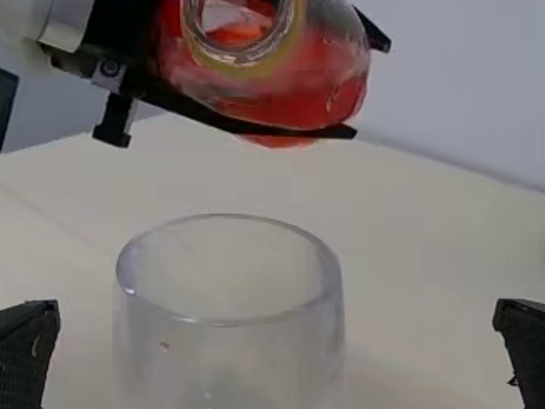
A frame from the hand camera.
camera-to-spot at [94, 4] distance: 0.187 m
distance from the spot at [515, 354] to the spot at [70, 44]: 0.146 m
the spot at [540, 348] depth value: 0.092 m
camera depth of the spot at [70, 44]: 0.189 m
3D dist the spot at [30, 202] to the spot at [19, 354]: 0.596 m
